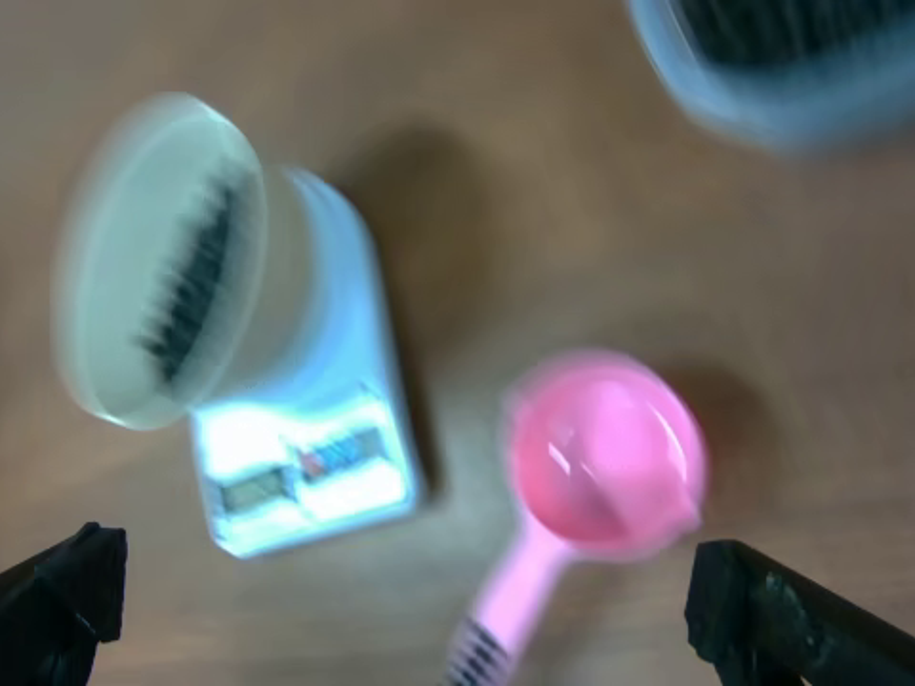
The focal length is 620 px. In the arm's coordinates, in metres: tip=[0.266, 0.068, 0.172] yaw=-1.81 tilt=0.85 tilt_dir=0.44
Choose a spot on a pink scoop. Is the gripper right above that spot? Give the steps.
Pink scoop: pixel (609, 464)
Going straight down, the gripper lands at: (668, 509)
Offset right in the image ≈ -0.022 m
Offset up in the image ≈ 0.016 m
Image right, in the arm's axes = (cos(yaw), sin(yaw)) = (cos(-1.81), sin(-1.81)) = (-0.237, -0.972)
Image up, in the arm's axes = (-sin(yaw), cos(yaw)) = (0.972, -0.237)
Move = offset right * image right + offset up * image up = -0.022 * (-0.237, -0.972) + 0.016 * (0.972, -0.237) = (0.021, 0.018) m
New position = tip + move = (0.266, 0.068) + (0.021, 0.018) = (0.287, 0.086) m
Length of the move = sqrt(0.021^2 + 0.018^2) = 0.028 m
Lined up (within 0.02 m)? 0.028 >= 0.02, so no
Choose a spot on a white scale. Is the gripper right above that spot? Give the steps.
White scale: pixel (307, 467)
Going straight down, the gripper lands at: (668, 509)
Offset right in the image ≈ -0.192 m
Offset up in the image ≈ 0.014 m
Image right, in the arm's axes = (cos(yaw), sin(yaw)) = (cos(-1.81), sin(-1.81)) = (-0.237, -0.972)
Image up, in the arm's axes = (-sin(yaw), cos(yaw)) = (0.972, -0.237)
Move = offset right * image right + offset up * image up = -0.192 * (-0.237, -0.972) + 0.014 * (0.972, -0.237) = (0.059, 0.183) m
New position = tip + move = (0.266, 0.068) + (0.059, 0.183) = (0.325, 0.251) m
Length of the move = sqrt(0.059^2 + 0.183^2) = 0.192 m
Lined up (within 0.02 m)? 0.192 >= 0.02, so no
